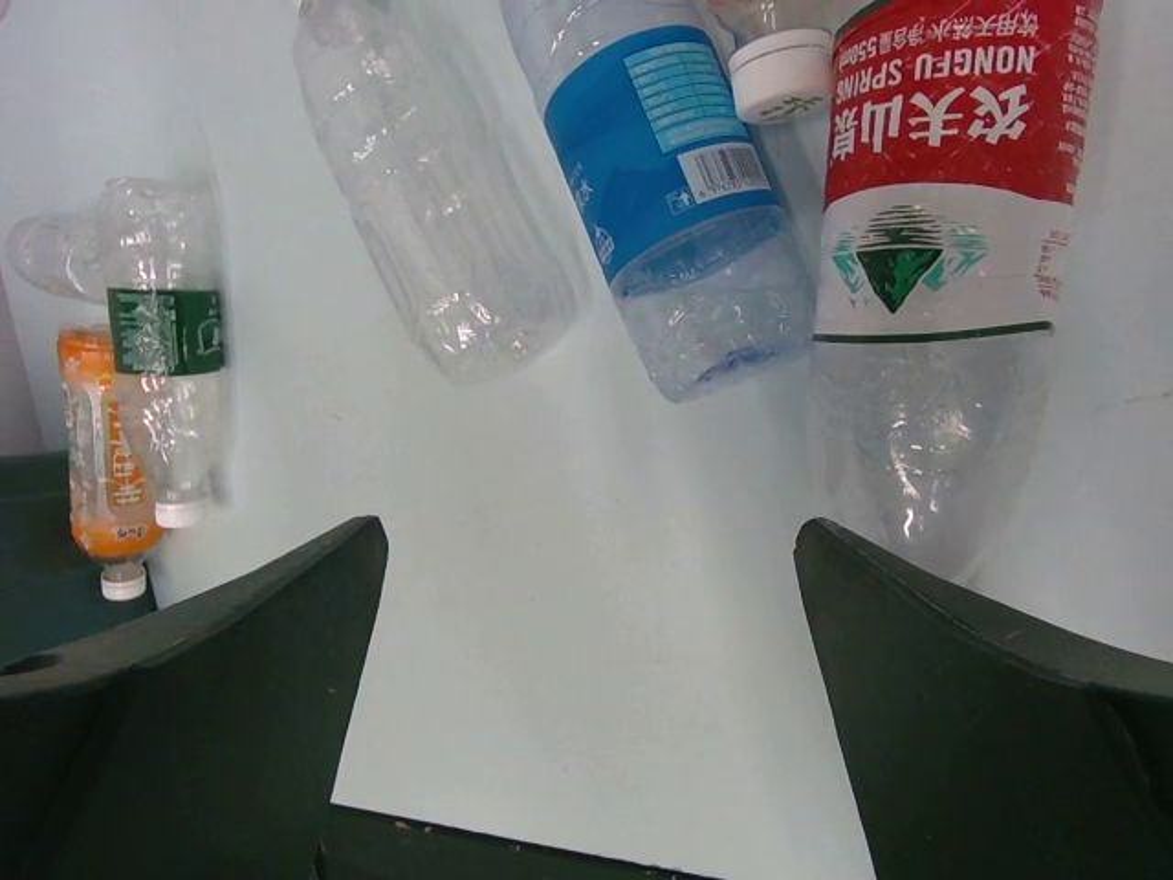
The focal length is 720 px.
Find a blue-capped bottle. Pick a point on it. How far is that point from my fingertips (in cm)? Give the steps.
Where the fingertips would meet: pixel (589, 526), depth ~ 14.9 cm
Blue-capped bottle: pixel (686, 220), depth ~ 21.3 cm
Ahead = object depth - fingertip depth = 21.3 - 14.9 = 6.4 cm
Right of the fingertips ~ 2.8 cm
Down from the fingertips ~ -8.3 cm
Straight-line distance = sqrt(ahead**2 + right**2 + down**2) = sqrt(6.4**2 + 2.8**2 + (-8.3)**2) = 10.8 cm
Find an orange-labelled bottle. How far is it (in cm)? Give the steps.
Position in the image: (112, 499)
Edge pixels: (63, 331), (135, 596)
Size in pixels = sqrt((135 - 63)**2 + (596 - 331)**2) = 275 px
Real size ~ 21.5 cm
Distance = focal length * real size / size in pixels = 720 * 21.5 / 275 = 56.3 cm
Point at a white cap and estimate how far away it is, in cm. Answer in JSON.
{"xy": [779, 72], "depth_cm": 20.6}
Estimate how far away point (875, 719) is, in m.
0.107
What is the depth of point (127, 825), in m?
0.071
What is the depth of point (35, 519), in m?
0.557
